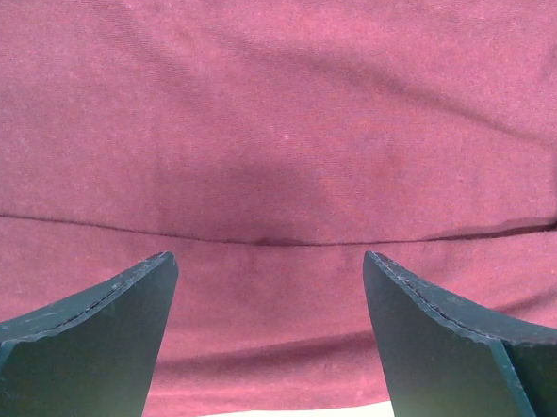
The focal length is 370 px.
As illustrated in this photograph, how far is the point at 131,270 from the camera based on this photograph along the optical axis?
0.120 meters

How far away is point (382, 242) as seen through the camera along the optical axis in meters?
0.199

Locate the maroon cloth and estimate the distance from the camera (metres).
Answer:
(281, 129), 0.184 metres

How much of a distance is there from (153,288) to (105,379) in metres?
0.037

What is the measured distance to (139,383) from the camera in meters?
0.113

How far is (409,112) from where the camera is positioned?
186 mm

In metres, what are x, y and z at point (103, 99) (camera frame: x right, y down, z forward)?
(-0.083, -0.052, 0.176)

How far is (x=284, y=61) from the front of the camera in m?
0.177

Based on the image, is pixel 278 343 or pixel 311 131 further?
pixel 278 343

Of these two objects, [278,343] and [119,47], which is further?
[278,343]

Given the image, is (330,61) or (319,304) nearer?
(330,61)

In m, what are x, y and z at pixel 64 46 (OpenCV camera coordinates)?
(-0.097, -0.074, 0.169)

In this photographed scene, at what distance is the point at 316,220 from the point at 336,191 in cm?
1.9

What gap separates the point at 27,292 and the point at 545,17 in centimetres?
29.8

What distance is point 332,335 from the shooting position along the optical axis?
21.0 centimetres

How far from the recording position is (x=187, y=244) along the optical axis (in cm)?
19.3

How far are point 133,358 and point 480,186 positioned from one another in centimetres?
18.3

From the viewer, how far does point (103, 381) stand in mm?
91
